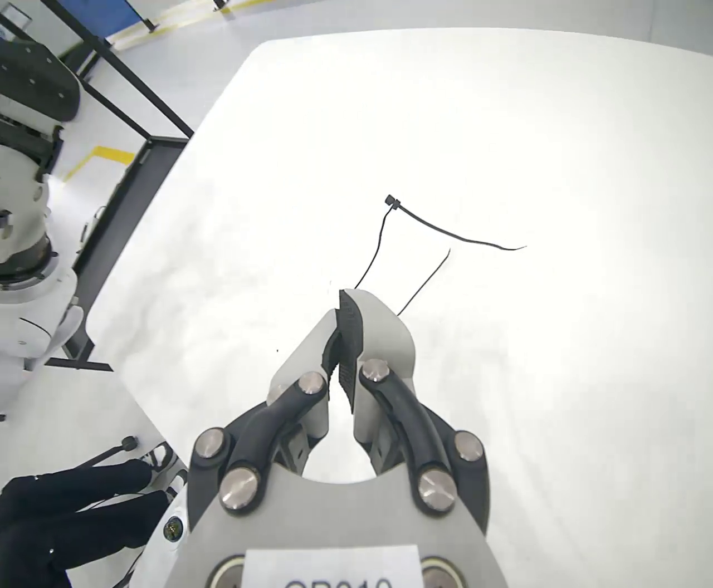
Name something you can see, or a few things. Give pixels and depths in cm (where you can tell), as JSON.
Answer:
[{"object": "thin black zip tie", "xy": [381, 233]}, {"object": "white table", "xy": [558, 139], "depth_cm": 23.4}]

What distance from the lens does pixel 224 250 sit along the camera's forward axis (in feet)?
1.142

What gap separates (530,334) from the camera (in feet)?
0.656

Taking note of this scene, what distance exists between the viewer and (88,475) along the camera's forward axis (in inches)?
27.68

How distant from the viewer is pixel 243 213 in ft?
1.164

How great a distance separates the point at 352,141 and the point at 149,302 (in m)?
0.350

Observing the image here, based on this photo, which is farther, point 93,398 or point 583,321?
point 93,398

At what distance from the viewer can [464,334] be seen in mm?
217

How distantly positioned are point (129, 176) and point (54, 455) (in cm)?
130.0

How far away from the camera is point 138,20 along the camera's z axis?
8.246 feet

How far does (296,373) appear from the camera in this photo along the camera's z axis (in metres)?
0.089

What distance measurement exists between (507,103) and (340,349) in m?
0.321

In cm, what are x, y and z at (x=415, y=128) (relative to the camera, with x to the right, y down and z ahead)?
(7.7, -18.5, 29.7)

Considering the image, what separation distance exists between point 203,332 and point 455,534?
1.085 feet

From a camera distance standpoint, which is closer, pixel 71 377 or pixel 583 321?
pixel 583 321

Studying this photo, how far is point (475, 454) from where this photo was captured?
0.219ft

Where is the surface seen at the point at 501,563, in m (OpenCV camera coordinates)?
(0.102, 0.180, 0.167)

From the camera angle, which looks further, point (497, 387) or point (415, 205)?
point (415, 205)
